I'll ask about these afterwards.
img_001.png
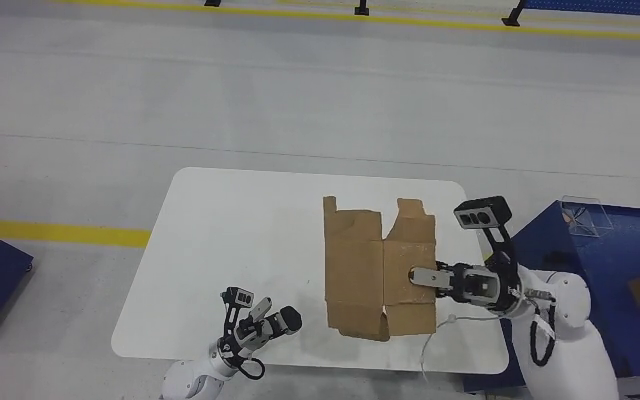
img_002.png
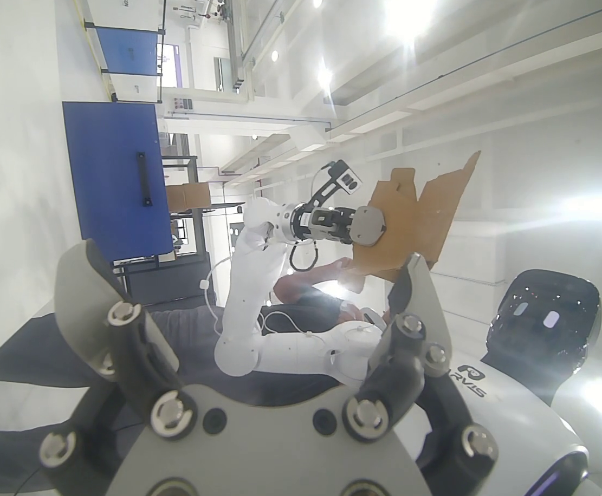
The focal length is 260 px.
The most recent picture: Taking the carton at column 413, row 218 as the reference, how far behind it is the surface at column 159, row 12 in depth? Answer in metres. 2.79 m
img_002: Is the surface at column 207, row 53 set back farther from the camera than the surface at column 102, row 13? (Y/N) Y
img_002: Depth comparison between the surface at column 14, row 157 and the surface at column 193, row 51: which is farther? the surface at column 193, row 51
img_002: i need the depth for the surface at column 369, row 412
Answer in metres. 0.06 m
